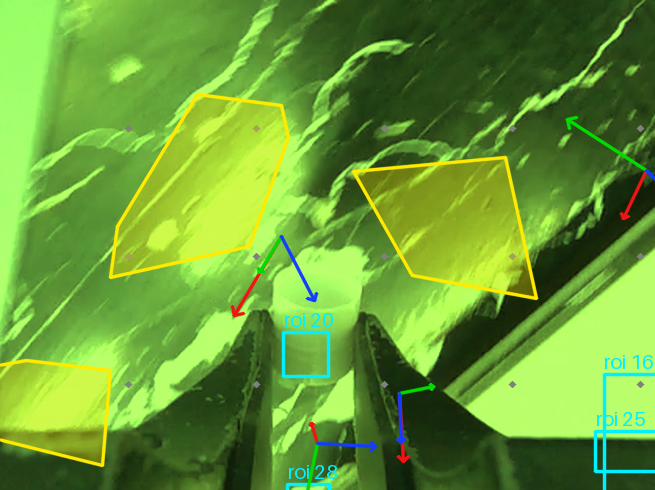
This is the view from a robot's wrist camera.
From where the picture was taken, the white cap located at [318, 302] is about 13.0 cm away.
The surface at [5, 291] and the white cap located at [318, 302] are 12.1 cm apart.
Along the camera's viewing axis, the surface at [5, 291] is 19.6 cm out.
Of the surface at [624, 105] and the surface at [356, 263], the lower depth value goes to the surface at [624, 105].
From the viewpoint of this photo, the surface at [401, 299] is 18.7 cm away.
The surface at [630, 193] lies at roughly 16.7 cm from the camera.
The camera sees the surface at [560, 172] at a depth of 16.7 cm.
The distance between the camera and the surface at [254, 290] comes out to 19.0 cm.
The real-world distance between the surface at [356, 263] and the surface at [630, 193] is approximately 7.9 cm.
